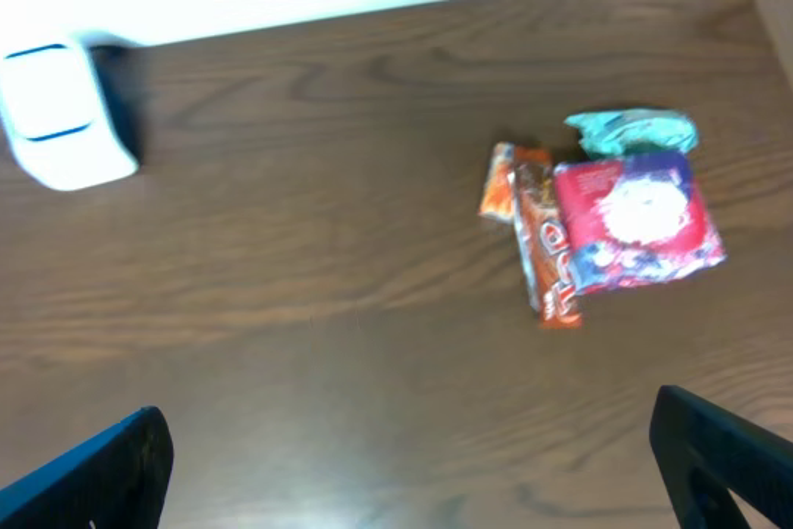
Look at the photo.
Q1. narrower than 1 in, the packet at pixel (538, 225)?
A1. No

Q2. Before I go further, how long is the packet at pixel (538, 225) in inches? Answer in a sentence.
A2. I make the packet at pixel (538, 225) about 6.9 in.

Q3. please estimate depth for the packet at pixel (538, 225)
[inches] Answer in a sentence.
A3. It's roughly 17.9 in from the lens.

